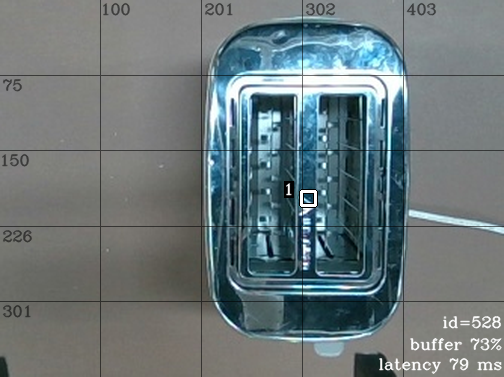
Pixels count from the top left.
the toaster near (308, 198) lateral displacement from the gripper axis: Right: 8.2 centimetres.
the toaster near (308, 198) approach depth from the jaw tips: 29.3 centimetres.
